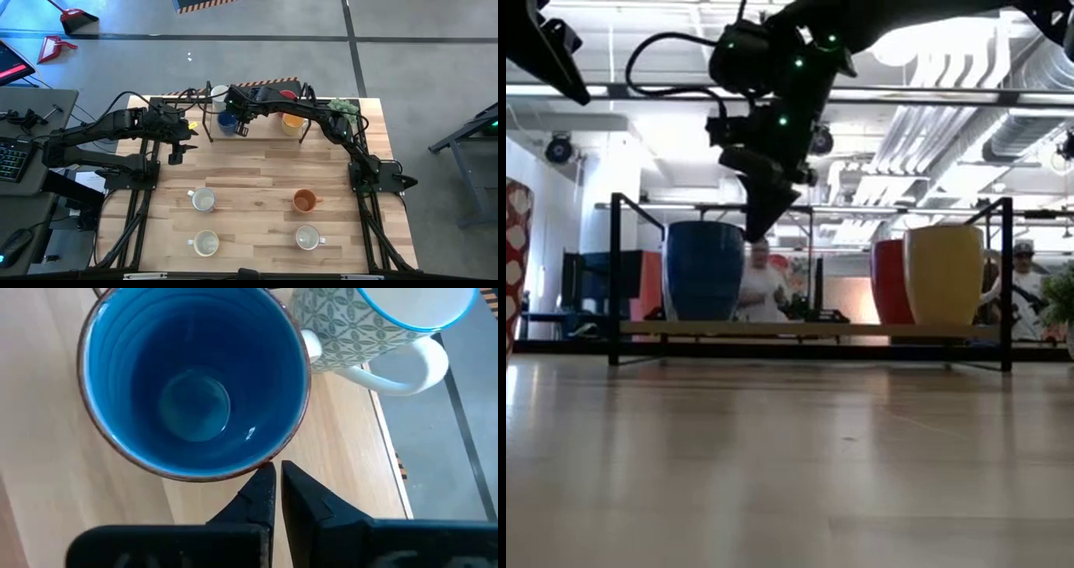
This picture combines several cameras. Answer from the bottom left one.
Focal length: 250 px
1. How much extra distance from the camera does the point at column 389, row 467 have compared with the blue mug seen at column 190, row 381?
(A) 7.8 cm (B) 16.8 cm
(A) 7.8 cm
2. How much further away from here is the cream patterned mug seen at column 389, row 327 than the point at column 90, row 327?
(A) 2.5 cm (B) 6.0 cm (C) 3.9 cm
(C) 3.9 cm
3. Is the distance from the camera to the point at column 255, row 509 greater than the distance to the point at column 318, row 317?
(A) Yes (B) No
(B) No
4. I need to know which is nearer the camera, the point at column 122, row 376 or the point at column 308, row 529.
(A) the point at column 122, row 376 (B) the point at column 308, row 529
(B) the point at column 308, row 529
